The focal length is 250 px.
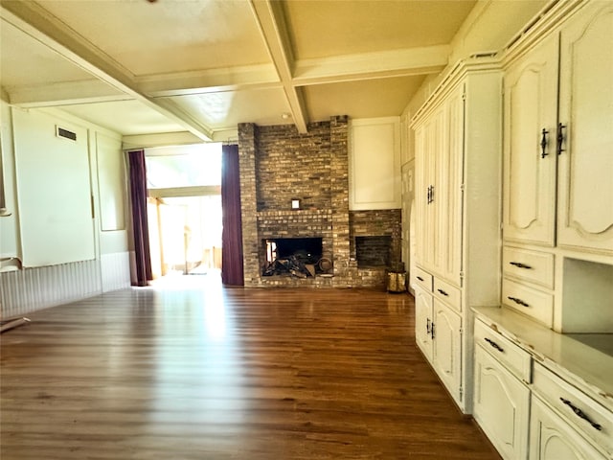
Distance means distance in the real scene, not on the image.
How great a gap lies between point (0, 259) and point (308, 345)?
4.79 m

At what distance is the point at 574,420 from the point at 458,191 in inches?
49.3

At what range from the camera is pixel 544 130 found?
129 centimetres

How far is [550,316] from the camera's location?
4.25 feet

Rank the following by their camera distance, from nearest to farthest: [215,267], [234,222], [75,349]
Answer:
[75,349]
[234,222]
[215,267]

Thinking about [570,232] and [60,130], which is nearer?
[570,232]

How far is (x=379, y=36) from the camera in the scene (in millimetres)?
2809

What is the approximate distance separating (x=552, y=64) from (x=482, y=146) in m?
0.48

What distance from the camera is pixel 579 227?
3.68 feet

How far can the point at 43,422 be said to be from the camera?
1803mm

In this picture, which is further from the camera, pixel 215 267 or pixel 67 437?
pixel 215 267

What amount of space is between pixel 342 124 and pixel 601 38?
4322mm

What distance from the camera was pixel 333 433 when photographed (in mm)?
1620

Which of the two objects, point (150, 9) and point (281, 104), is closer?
point (150, 9)

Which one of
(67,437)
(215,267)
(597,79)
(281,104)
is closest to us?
(597,79)

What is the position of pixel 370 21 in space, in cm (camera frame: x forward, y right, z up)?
(256, 64, 210)

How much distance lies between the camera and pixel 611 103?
1.00 meters

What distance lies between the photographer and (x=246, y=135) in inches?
211

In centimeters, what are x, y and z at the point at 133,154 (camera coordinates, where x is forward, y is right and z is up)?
(597, -406, 177)

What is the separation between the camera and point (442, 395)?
6.37ft

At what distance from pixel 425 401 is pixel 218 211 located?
228 inches

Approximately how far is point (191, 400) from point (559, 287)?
248 cm

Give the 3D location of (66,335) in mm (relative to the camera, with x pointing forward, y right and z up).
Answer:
(3256, -3072, -1355)
